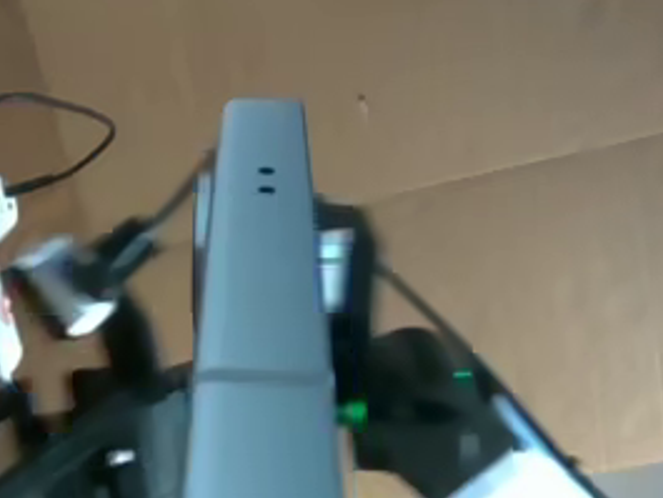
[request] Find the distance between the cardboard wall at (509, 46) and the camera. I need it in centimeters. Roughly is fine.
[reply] 97cm
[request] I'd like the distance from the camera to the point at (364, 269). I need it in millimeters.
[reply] 369mm
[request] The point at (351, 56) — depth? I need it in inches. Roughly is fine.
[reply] 38in
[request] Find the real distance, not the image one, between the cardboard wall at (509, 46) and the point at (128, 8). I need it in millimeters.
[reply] 437mm
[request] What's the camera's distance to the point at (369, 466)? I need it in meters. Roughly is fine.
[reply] 0.38m
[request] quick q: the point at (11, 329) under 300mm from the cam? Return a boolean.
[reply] false
